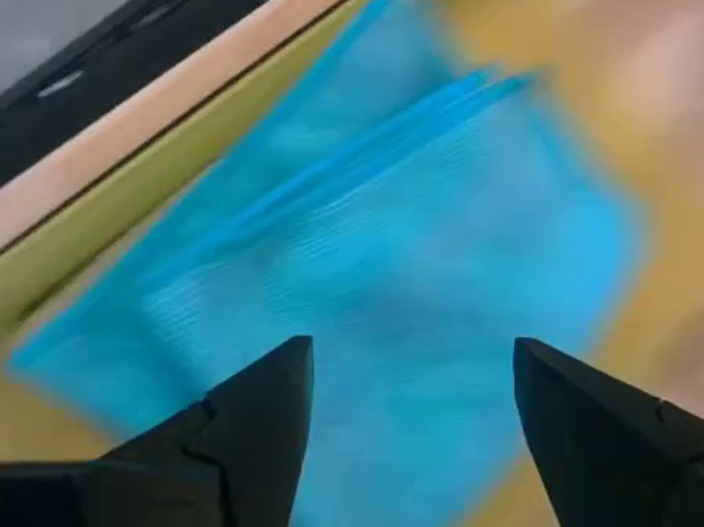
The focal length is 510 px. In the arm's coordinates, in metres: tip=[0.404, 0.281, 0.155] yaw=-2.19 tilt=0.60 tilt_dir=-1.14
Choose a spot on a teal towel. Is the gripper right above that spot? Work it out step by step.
Teal towel: pixel (381, 281)
Where the gripper would land: (330, 358)
Error right in the image ≈ 0.018 m
Error up in the image ≈ 0.028 m
Image right, in the arm's axes = (cos(yaw), sin(yaw)) = (cos(-2.19), sin(-2.19)) = (-0.580, -0.814)
Image up, in the arm's axes = (-sin(yaw), cos(yaw)) = (0.814, -0.580)
Move = error right × image right + error up × image up = 0.018 × (-0.580, -0.814) + 0.028 × (0.814, -0.580) = (0.012, -0.031) m
New position = tip + move = (0.404, 0.281) + (0.012, -0.031) = (0.416, 0.250) m
Length of the move = √(0.012² + (-0.031)²) = 0.033 m
Lined up (within 0.02 m)? 0.033 ≥ 0.02, so no
